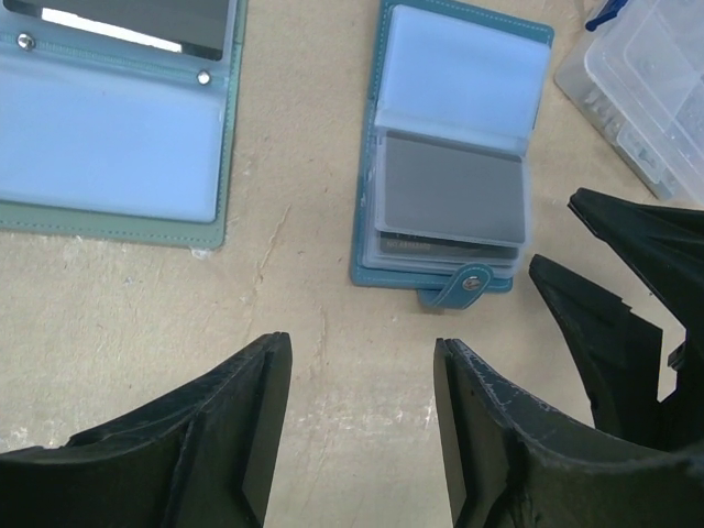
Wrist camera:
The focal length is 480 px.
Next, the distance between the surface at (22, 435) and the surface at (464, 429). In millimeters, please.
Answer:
around 222 mm
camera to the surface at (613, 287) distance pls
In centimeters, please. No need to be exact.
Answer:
around 32 cm
